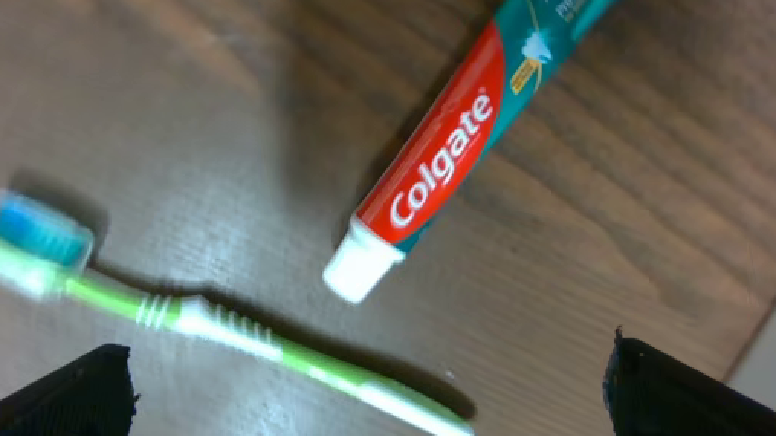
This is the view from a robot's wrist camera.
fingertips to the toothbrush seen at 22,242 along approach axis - 6.7 cm
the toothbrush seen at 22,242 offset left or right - 11.1 cm to the left
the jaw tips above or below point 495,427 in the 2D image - above
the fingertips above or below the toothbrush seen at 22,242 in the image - below
